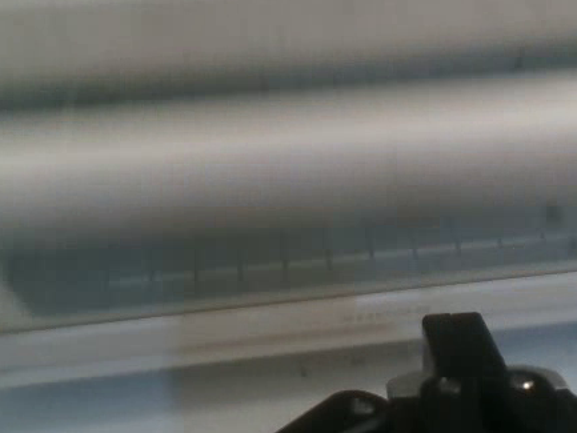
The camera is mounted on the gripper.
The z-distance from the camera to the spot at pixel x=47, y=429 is 417mm.
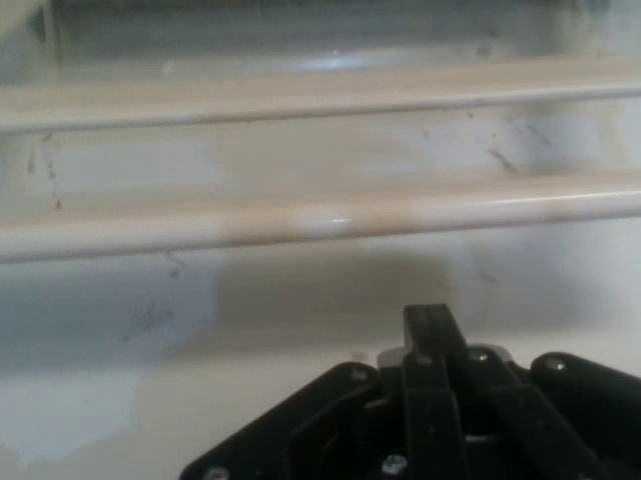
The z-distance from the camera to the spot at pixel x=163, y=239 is 220mm.
